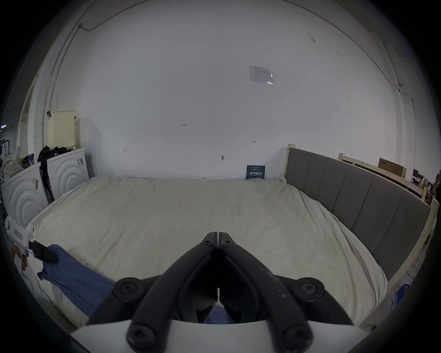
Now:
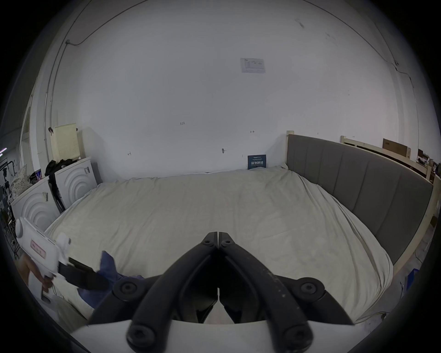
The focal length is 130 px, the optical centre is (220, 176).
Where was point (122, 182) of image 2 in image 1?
[115, 178]
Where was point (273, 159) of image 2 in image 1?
[272, 171]
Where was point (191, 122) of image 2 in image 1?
[193, 125]
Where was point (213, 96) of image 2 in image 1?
[219, 101]
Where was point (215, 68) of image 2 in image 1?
[224, 72]
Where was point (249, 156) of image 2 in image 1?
[248, 166]
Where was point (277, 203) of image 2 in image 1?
[277, 218]
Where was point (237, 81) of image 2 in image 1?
[245, 89]
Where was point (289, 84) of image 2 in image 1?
[295, 98]
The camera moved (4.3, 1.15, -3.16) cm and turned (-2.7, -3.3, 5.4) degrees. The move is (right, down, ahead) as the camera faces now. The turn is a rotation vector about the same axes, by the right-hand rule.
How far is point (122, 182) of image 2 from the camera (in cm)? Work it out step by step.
Match in image 1: (115, 178)
Lens distortion: too large to triangulate
Depth ≈ 106.7 cm
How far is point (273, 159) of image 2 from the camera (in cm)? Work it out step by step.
Match in image 1: (272, 171)
Lens distortion: small
Without the rotation = (272, 171) rotated by (2.7, 3.3, -5.4) degrees = (280, 159)
Parallax in x = 280 − 273 = 7 px, too small to triangulate
Depth ≈ 117.6 cm
